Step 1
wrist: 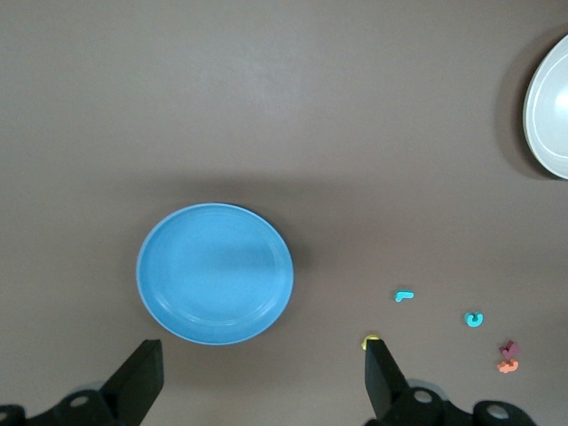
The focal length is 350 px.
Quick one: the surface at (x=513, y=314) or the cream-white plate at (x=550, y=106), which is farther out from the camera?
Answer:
the surface at (x=513, y=314)
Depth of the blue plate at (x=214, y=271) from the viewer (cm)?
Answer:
46.1 cm
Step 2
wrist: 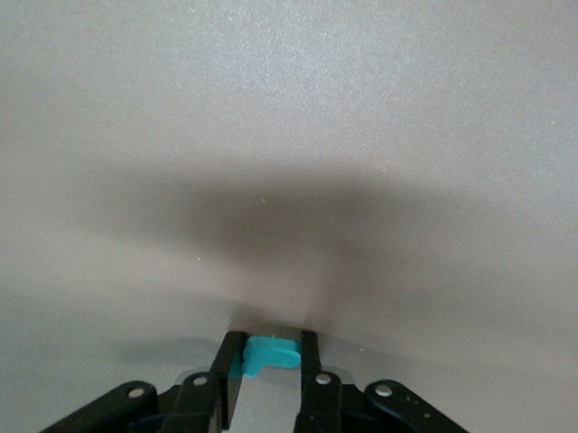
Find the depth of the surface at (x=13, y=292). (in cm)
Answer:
15.0 cm
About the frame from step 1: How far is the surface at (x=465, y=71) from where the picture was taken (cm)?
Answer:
42.4 cm
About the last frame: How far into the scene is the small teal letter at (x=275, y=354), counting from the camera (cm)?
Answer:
14.8 cm
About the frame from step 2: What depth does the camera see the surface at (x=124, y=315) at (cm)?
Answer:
15.2 cm
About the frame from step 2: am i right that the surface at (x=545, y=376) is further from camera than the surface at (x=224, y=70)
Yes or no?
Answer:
yes
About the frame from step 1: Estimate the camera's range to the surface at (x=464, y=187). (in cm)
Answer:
46.4 cm
